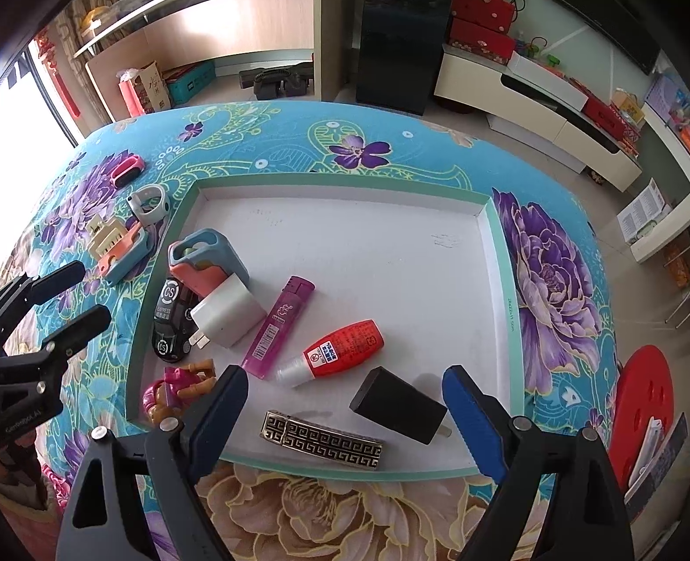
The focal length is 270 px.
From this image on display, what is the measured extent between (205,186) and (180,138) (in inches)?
6.18

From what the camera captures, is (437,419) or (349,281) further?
(349,281)

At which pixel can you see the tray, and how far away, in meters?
[498,275], 0.202 meters

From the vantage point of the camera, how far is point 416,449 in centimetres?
15.8

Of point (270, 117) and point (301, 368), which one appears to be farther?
point (270, 117)

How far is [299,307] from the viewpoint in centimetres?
19.3

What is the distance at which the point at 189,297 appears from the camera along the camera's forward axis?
0.603 ft

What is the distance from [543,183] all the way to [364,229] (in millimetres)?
277

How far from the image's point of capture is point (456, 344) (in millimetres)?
191

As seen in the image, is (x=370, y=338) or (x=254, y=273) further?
(x=254, y=273)

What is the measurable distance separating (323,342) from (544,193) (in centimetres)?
33.3

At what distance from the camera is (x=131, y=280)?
21.3 cm

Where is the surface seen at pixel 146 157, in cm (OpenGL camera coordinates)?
(-28.9, 18.6, -28.5)

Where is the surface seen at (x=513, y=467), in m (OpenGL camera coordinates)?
(0.046, -0.049, -0.049)

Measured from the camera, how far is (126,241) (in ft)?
0.691

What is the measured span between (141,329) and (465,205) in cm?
30.6

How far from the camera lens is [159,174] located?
0.877 ft

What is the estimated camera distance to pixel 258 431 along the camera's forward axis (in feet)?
0.530
